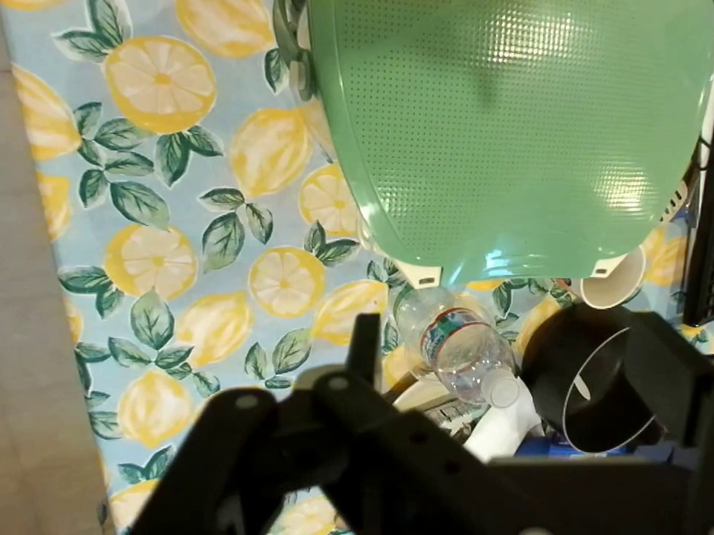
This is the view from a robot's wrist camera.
Depth of the textured lid at 516,141 from the viewer? Tell me briefly.
Answer:
Looking through the camera, the textured lid at 516,141 is about 12.0 inches away.
What depth does the camera see pixel 31,215 at? Tell me briefly.
Answer:
Pixel 31,215 sits 44.9 inches from the camera.
Checking: how far is pixel 65,472 from my camera right now? Tell me briefly.
Answer:
The camera is separated from pixel 65,472 by 54.6 inches.
Which is nearest the camera out of pixel 415,103 and pixel 243,213? Tell me briefly.
Answer:
Pixel 415,103 and pixel 243,213 differ in depth, and the closer of them is pixel 415,103.
Between pixel 154,144 and pixel 492,59, which is at greater depth? Tell me briefly.
Answer:
Ranking pixel 154,144 and pixel 492,59 by depth, the farther comes out as pixel 154,144.
Please report the distance between the lens and pixel 429,128. Tell me briefly.
Answer:
Pixel 429,128 lies at roughly 11.4 inches from the camera.
